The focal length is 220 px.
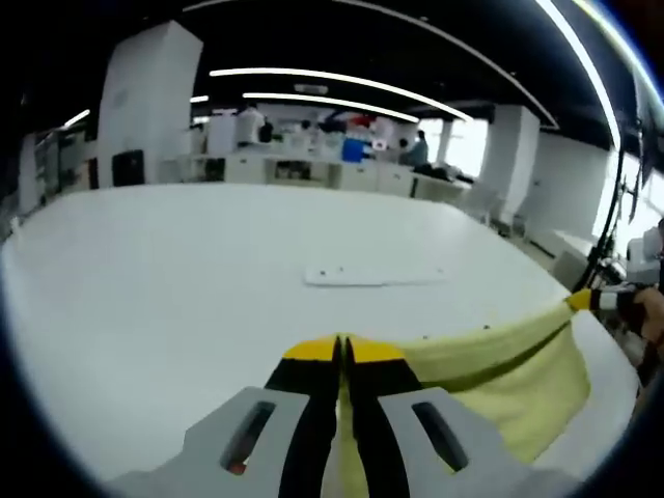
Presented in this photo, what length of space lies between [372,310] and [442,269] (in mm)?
207

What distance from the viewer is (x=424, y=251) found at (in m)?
0.471

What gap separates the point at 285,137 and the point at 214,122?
2.542 ft

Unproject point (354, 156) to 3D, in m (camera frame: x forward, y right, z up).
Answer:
(2.173, 0.142, 0.930)

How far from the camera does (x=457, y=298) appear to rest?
0.326 meters

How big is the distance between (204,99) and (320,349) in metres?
6.083

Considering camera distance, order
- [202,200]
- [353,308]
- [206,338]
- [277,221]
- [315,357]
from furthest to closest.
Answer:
[202,200] > [277,221] > [353,308] > [206,338] > [315,357]

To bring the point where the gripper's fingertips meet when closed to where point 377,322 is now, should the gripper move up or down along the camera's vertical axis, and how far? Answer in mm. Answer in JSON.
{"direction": "down", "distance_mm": 47}

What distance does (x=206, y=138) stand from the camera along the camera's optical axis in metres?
1.812

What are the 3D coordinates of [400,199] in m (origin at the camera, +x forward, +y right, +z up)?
(0.900, 0.256, 0.193)

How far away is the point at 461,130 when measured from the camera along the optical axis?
14.389ft

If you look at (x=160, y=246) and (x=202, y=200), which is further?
(x=202, y=200)

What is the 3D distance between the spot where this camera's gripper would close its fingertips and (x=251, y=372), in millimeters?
121

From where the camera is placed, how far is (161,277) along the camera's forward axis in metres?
0.260

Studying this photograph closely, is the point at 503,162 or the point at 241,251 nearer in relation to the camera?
the point at 241,251

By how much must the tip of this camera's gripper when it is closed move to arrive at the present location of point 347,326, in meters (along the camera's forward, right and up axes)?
(0.129, 0.010, -0.047)

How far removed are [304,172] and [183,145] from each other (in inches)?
109.33

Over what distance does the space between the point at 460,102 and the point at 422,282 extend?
5.228 m

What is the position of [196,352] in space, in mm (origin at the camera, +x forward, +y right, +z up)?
(175, -151, -112)

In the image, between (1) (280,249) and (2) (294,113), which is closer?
(1) (280,249)

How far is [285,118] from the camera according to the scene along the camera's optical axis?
5.132 meters

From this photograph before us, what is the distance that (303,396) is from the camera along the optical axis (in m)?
0.062

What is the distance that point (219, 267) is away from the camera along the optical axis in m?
0.316

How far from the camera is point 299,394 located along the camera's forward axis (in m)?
0.063

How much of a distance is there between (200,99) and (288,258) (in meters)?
5.842

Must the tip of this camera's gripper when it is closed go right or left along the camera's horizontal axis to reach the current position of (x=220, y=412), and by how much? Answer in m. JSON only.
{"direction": "left", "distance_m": 0.035}

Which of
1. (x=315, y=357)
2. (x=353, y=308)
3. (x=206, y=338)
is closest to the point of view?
(x=315, y=357)
